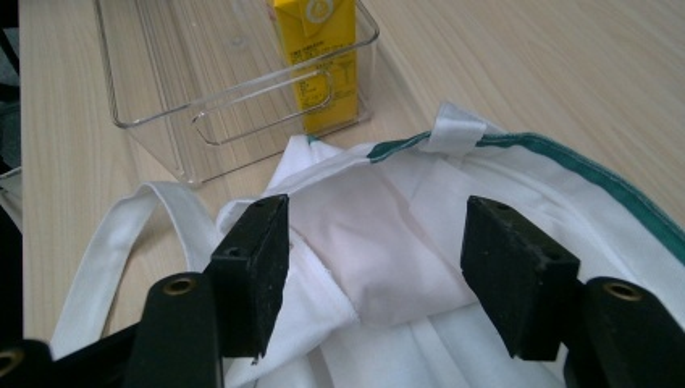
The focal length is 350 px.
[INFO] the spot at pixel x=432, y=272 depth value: 20 cm
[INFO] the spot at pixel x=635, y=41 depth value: 29 cm
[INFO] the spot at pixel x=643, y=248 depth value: 16 cm
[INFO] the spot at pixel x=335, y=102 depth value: 24 cm
